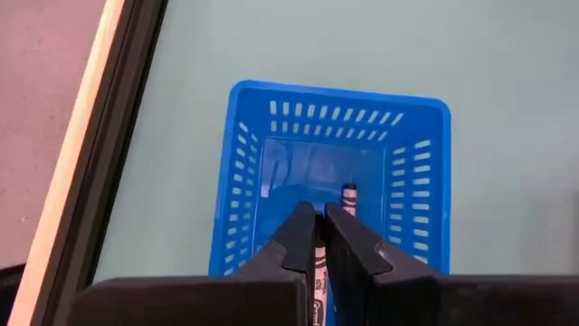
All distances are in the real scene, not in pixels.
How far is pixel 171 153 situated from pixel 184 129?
0.061 ft

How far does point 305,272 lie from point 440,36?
0.22 m

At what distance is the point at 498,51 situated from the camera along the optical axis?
21.7cm

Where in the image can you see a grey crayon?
(318, 270)

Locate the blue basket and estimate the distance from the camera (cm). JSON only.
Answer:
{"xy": [242, 181], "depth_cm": 17.2}

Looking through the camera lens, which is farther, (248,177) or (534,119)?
(534,119)

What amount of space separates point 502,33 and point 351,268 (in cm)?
24.1

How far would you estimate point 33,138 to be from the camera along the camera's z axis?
2.590 ft

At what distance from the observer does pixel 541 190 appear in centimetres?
20.6

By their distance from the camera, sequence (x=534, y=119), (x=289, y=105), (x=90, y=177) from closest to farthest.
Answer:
(x=289, y=105)
(x=90, y=177)
(x=534, y=119)

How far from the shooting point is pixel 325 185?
0.20 metres

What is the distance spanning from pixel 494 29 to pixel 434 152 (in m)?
0.13

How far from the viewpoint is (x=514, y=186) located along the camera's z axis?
0.678ft

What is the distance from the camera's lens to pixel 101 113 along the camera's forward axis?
0.619 feet

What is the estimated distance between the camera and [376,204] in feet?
0.67

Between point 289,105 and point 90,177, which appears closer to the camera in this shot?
point 289,105

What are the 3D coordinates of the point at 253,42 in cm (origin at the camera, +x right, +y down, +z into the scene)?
(-2.8, -9.0, 21.4)

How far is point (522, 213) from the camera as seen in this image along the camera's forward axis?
0.671 ft

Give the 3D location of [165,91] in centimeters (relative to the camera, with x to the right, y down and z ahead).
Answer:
(-9.0, -5.2, 20.6)
